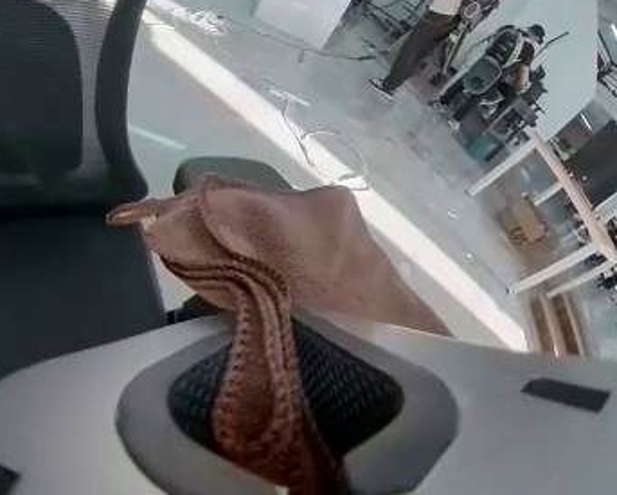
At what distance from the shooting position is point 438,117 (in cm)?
299.7

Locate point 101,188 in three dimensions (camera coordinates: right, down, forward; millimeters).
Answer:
(-311, -75, 336)

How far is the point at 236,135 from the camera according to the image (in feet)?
3.909

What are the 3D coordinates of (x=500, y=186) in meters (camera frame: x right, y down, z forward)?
(2.350, -0.620, 2.953)

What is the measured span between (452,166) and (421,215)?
1.108 meters

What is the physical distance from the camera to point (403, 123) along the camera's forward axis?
7.646 feet

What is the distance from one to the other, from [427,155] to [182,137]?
2.030 m

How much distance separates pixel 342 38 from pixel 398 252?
2.942m

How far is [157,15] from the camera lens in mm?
1262

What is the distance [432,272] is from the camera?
1.517m

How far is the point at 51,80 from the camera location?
20.0cm

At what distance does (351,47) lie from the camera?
2.744m

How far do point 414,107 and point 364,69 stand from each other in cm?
72.3

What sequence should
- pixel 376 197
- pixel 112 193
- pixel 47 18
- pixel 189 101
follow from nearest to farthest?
1. pixel 47 18
2. pixel 112 193
3. pixel 189 101
4. pixel 376 197

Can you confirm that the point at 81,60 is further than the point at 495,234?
No

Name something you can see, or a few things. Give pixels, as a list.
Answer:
- cloth (272, 314)
- mesh backrest (8, 62)

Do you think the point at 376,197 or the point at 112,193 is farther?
the point at 376,197

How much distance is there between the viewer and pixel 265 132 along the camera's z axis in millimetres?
1307
